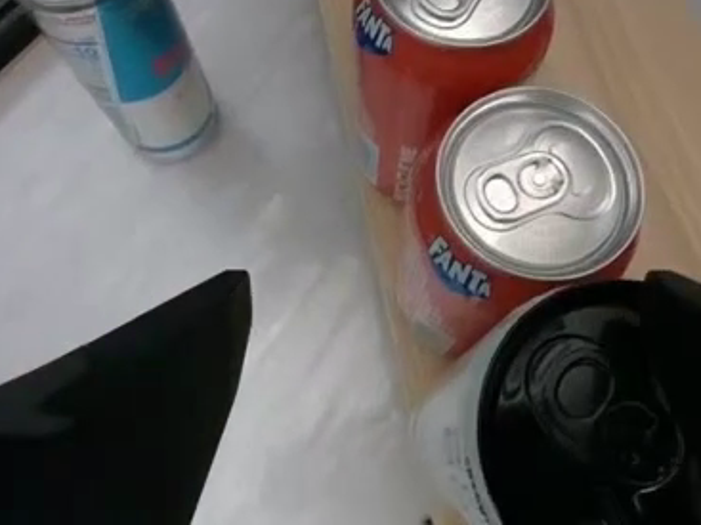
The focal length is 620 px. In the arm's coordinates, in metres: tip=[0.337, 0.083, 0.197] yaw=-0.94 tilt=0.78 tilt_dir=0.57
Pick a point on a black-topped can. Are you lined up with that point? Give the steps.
Black-topped can: at (547, 438)
Going straight down, the gripper lands at: (384, 405)
Offset right in the picture ≈ 0.017 m
Offset up in the picture ≈ -0.024 m
Picture right, in the arm's axes = (cos(yaw), sin(yaw)) = (cos(-0.94), sin(-0.94)) = (0.590, -0.808)
Picture up, in the arm's axes = (-sin(yaw), cos(yaw)) = (0.808, 0.590)
Move = offset right · picture right + offset up · picture up = 0.017 · (0.590, -0.808) + (-0.024) · (0.808, 0.590) = (-0.009, -0.028) m
Target = tip + move = (0.337, 0.083) + (-0.009, -0.028) = (0.328, 0.055) m
Length of the move = √((-0.009)² + (-0.028)²) = 0.029 m
Lined up (within 0.02 m)? 0.029 ≥ 0.02, so no
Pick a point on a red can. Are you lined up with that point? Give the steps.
Red can: at (453, 12)
Going straight down, the gripper lands at: (384, 405)
Offset right in the picture ≈ 0.011 m
Offset up in the picture ≈ 0.090 m
Picture right, in the arm's axes = (cos(yaw), sin(yaw)) = (cos(-0.94), sin(-0.94)) = (0.590, -0.808)
Picture up, in the arm's axes = (-sin(yaw), cos(yaw)) = (0.808, 0.590)
Move = offset right · picture right + offset up · picture up = 0.011 · (0.590, -0.808) + 0.090 · (0.808, 0.590) = (0.079, 0.044) m
Target = tip + move = (0.337, 0.083) + (0.079, 0.044) = (0.416, 0.127) m
Length of the move = √(0.079² + 0.044²) = 0.090 m
Lined up (within 0.02 m)? 0.090 ≥ 0.02, so no
